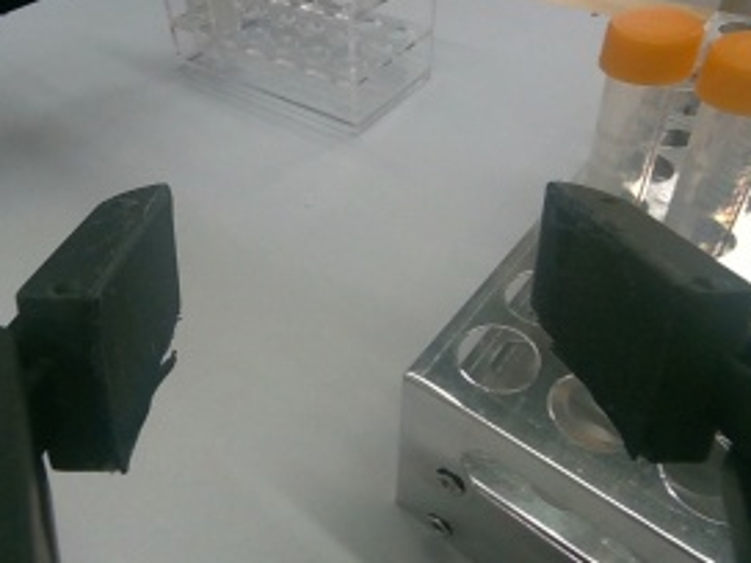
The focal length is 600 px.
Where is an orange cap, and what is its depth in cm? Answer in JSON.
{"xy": [652, 34], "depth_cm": 13.8}
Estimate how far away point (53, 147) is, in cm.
35.1
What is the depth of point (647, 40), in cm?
13.7
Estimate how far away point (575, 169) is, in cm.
30.7
